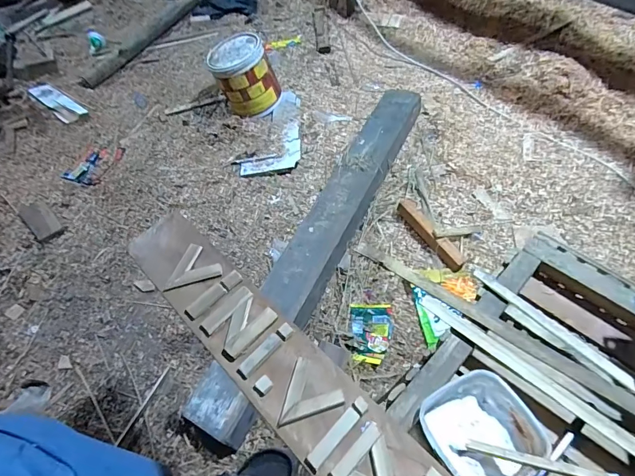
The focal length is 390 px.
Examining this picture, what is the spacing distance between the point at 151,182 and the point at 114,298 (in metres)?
0.381

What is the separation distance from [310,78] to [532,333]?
4.027ft

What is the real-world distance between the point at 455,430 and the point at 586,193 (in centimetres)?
87.5

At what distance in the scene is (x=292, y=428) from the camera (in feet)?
1.181

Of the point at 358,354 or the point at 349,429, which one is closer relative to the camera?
the point at 349,429

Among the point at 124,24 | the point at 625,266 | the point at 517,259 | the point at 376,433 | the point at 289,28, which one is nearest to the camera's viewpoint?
the point at 376,433

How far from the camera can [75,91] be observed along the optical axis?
1.432 meters

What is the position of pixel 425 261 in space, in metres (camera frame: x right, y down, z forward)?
(0.260, 0.057, 0.933)

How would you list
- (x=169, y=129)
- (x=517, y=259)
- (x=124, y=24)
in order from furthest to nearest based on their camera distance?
(x=124, y=24) → (x=169, y=129) → (x=517, y=259)

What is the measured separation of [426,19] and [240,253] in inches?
45.68

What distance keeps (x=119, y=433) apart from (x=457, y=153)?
3.479 feet

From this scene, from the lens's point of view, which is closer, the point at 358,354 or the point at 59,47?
the point at 358,354

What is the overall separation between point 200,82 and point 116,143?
413 millimetres

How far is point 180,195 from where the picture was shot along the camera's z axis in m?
1.122

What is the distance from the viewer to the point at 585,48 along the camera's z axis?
119.7 centimetres

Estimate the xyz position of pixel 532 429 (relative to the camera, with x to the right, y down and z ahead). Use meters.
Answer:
(0.200, 0.178, 0.362)

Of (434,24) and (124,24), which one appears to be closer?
(434,24)

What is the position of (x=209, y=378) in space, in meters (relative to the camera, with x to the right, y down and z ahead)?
(-0.206, 0.269, 0.746)

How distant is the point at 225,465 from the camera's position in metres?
0.707

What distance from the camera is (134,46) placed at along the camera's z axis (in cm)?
159.3

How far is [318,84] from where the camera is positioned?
140.3 centimetres

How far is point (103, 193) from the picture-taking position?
3.761ft

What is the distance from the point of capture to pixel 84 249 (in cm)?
102.5
